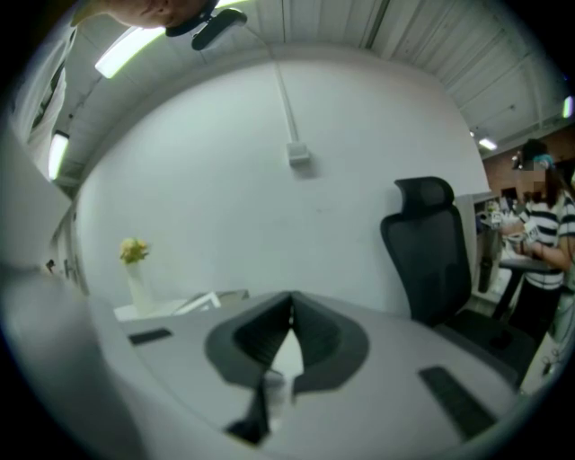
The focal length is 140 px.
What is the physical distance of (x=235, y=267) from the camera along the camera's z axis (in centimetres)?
55.4

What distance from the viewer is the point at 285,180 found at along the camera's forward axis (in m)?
0.565

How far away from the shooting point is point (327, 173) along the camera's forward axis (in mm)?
564

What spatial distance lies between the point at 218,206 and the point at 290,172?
35.4 cm

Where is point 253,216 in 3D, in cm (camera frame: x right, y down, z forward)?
(-15.9, -3.7, 56.1)

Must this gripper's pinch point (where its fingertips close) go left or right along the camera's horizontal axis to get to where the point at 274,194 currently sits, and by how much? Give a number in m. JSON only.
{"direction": "left", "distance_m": 0.064}

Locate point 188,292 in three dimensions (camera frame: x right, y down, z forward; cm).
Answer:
(-52.7, 34.7, 55.1)

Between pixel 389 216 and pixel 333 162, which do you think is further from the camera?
pixel 333 162

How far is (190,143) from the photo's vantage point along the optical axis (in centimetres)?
58.0

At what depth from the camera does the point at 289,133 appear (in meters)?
0.572

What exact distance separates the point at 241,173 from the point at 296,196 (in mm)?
273

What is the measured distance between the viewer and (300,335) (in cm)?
8.6

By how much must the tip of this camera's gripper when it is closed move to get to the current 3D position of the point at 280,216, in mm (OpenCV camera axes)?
(-37, -85, 453)

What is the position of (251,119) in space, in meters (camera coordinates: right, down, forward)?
(-0.207, -0.546, 0.578)

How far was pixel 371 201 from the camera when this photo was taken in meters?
0.557

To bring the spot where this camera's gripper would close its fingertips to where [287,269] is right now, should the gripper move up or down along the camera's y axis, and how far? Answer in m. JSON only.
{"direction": "down", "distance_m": 0.133}

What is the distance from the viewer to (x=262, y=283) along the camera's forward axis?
548mm

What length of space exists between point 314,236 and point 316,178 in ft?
0.827

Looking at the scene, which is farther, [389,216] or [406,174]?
[406,174]

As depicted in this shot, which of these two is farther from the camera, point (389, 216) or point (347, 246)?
point (347, 246)

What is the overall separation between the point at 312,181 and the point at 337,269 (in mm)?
398

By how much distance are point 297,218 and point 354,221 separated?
0.247 meters

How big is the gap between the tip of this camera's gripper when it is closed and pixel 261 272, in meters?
0.484

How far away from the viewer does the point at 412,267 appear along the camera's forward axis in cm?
38.1

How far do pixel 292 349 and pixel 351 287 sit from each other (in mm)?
403
